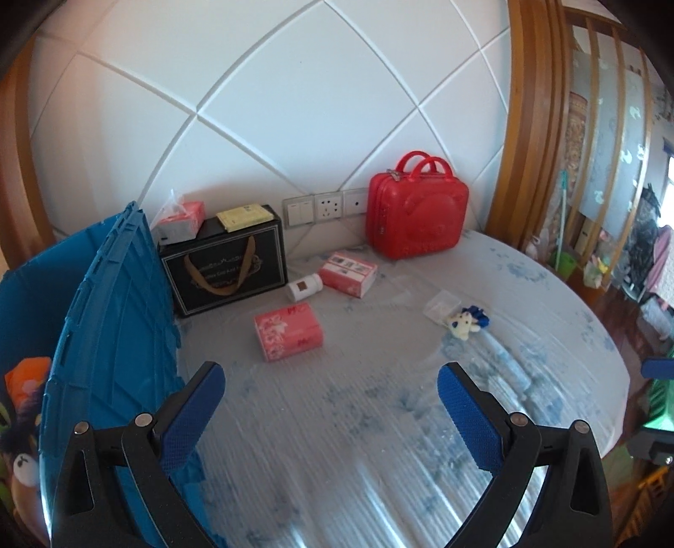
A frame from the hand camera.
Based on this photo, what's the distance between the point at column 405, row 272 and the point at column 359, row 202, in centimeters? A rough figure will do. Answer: 24 cm
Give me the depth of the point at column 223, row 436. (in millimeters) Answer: 348 mm
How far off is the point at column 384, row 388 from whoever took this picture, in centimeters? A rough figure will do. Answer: 43 cm
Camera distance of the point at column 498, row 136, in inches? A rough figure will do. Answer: 30 in
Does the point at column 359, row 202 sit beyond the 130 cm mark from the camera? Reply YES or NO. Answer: NO
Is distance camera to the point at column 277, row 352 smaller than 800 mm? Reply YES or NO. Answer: YES
